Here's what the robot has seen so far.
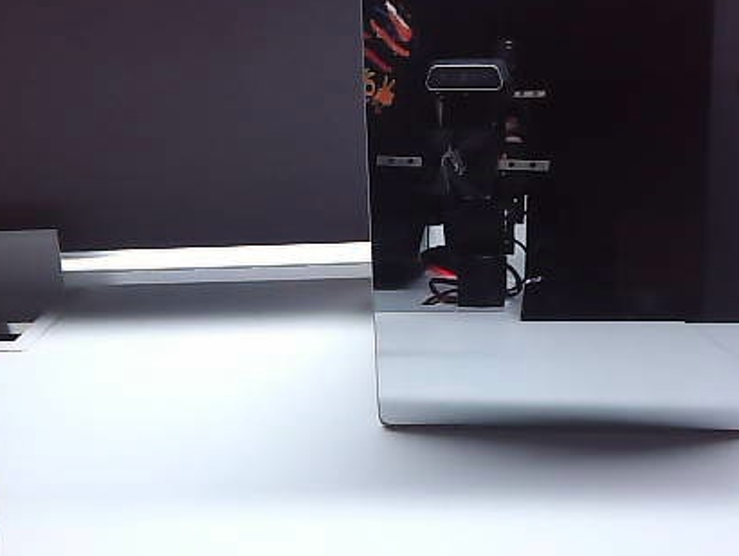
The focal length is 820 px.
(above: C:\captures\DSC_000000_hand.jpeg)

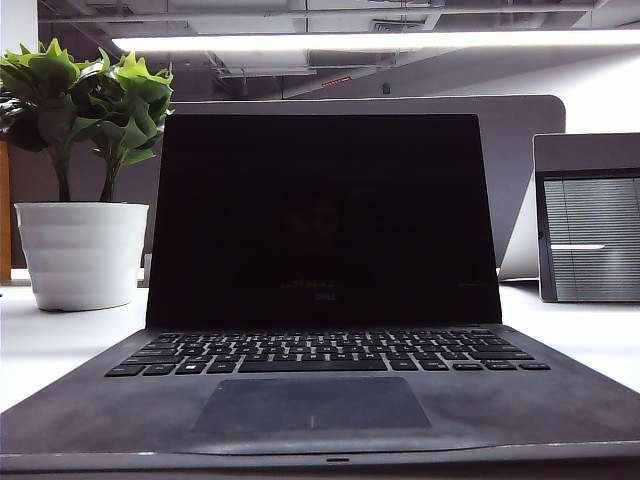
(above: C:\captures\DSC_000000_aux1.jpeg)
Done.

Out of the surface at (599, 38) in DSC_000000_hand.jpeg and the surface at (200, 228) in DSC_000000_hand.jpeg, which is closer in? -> The surface at (599, 38) in DSC_000000_hand.jpeg.
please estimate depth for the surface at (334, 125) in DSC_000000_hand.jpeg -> About 658 millimeters.
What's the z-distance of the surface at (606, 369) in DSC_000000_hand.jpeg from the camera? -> About 435 millimeters.
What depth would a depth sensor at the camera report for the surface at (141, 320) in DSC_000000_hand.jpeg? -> About 618 millimeters.
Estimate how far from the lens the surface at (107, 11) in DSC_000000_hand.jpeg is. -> About 635 millimeters.
